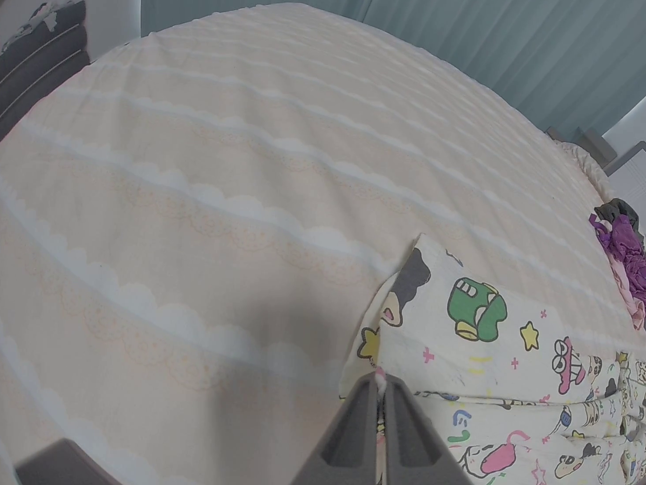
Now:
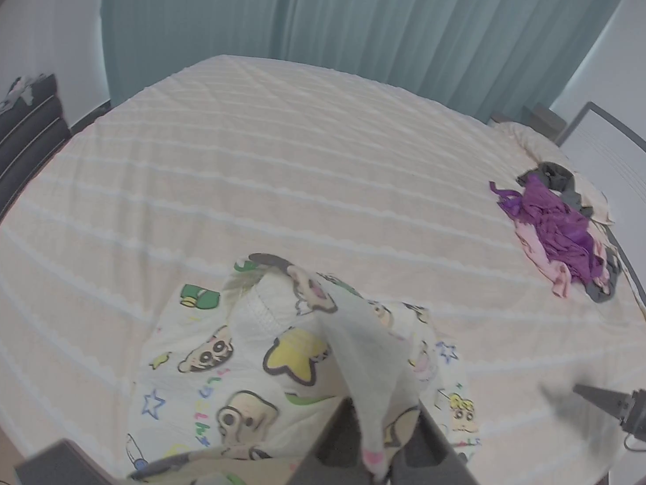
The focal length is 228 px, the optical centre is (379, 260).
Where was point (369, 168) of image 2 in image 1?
[529, 183]
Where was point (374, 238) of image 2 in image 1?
[566, 269]
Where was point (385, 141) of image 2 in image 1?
[520, 152]
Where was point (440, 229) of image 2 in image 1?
[586, 262]
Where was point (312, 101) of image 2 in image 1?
[438, 82]
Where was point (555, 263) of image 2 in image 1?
[635, 300]
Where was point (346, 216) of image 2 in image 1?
[545, 242]
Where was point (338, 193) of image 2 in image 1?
[528, 211]
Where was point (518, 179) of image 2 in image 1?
[596, 210]
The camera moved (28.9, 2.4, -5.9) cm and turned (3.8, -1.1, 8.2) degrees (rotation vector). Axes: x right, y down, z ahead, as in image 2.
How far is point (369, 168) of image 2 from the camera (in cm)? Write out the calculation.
In image 1: (529, 183)
Lens distortion: too large to triangulate
Estimated depth ≈ 43.5 cm
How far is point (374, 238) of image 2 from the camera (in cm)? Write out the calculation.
In image 1: (566, 269)
Lens distortion: too large to triangulate
Estimated depth ≈ 33.2 cm
